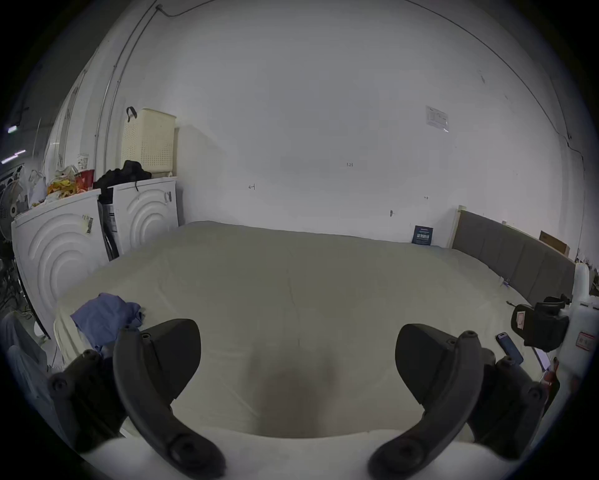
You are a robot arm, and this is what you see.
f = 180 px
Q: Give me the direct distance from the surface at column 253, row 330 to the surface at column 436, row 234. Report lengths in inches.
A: 56in
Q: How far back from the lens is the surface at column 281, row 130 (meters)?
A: 1.01m
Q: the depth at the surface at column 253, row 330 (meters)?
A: 0.36m
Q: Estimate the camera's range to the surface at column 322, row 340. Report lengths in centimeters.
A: 36cm
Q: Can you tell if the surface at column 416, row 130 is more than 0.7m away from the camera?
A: yes
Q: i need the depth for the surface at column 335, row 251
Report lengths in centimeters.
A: 86cm
